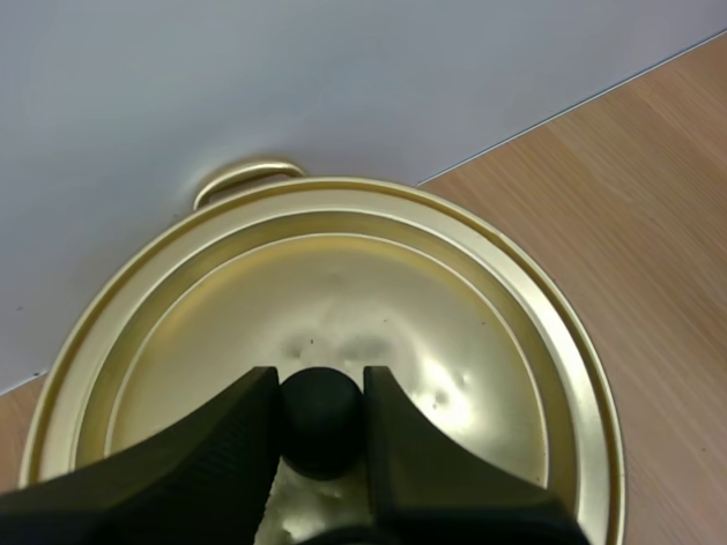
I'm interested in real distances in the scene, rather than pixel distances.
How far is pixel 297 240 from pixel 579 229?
201 millimetres

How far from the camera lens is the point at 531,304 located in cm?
14.4

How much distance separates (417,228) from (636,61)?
27.9 centimetres

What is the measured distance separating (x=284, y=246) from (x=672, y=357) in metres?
0.228

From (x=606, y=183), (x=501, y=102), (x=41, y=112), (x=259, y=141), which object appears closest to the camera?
(x=41, y=112)

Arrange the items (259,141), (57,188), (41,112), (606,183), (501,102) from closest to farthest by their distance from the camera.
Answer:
(41,112), (57,188), (259,141), (501,102), (606,183)

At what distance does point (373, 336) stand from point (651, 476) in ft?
0.586

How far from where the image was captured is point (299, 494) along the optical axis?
0.129 metres

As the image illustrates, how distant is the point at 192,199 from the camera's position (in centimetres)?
18.1

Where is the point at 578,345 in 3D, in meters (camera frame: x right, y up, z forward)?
(0.068, -0.023, 0.140)

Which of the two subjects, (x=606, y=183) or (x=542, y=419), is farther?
(x=606, y=183)

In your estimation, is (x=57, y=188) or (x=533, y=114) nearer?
(x=57, y=188)

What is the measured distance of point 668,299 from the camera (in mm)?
262

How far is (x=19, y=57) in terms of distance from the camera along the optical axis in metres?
0.107

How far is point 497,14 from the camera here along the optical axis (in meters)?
0.189

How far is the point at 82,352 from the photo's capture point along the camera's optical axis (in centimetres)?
13.7

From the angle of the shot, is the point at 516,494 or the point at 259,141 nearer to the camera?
the point at 516,494

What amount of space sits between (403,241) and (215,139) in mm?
78

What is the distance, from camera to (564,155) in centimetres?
30.3

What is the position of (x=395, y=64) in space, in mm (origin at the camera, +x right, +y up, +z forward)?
(13, 84, 181)

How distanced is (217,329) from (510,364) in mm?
97

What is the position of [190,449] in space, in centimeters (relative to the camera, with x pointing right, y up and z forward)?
(-2.9, -3.0, 7.5)

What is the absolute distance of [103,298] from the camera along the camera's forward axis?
0.140 meters
